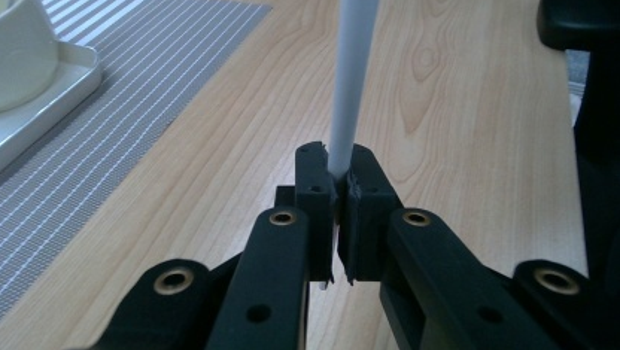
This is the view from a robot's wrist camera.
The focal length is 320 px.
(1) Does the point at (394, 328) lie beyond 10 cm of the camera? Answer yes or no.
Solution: No
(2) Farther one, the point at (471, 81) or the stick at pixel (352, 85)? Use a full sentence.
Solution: Out of the point at (471, 81) and the stick at pixel (352, 85), the one further from the camera is the point at (471, 81).
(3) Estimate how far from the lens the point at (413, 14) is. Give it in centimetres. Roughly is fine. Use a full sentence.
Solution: The point at (413, 14) has a depth from the camera of 31 cm.
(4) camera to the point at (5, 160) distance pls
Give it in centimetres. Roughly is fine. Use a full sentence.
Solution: The point at (5, 160) is at a depth of 22 cm.
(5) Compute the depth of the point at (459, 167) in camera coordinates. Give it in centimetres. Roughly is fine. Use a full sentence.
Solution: The picture puts the point at (459, 167) at a depth of 20 cm.
